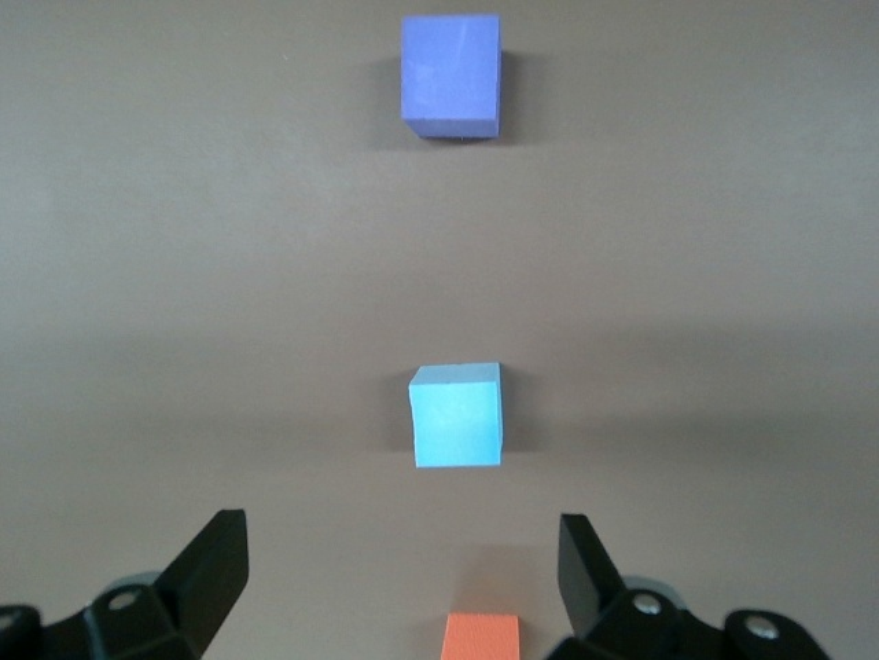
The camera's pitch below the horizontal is 78°.
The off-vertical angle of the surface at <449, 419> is 87°.
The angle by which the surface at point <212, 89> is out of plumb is 90°.
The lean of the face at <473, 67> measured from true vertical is 89°.
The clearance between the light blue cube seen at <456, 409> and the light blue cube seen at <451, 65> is 16.1 centimetres.
